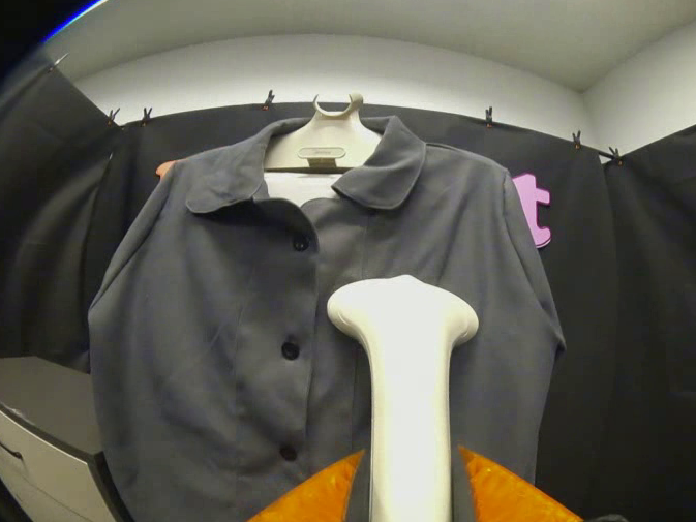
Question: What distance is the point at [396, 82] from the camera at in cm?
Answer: 162.6

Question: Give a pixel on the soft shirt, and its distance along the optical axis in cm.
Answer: [225, 343], 27.1 centimeters

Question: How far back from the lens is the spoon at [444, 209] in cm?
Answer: Not in this picture.

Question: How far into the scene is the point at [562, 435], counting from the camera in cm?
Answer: 75.4

